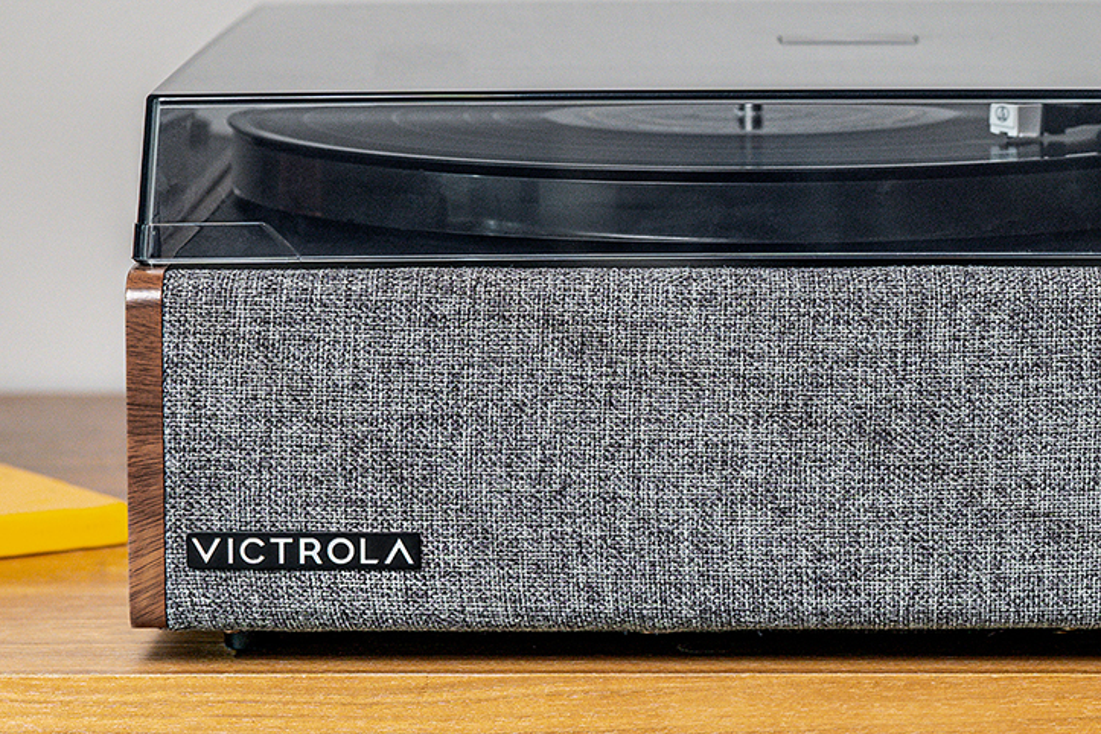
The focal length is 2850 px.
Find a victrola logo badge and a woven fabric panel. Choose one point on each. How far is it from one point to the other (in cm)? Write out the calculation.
Victrola logo badge: at (305, 550), depth ≈ 76.4 cm
Woven fabric panel: at (836, 446), depth ≈ 76.4 cm
Difference in the image plane ≈ 14.5 cm
Depth difference = 76.4 - 76.4 = 0.0 cm
Distance = sqrt(difference in the image plane^2 + depth difference^2) = sqrt(14.5^2 + 0.0^2) = 14.5 cm
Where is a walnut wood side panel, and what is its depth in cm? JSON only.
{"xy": [142, 440], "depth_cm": 75.9}
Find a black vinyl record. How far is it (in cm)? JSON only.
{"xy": [749, 166], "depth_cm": 77.8}
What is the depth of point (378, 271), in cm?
76.5
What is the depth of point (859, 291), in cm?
76.1
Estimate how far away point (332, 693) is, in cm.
76.7
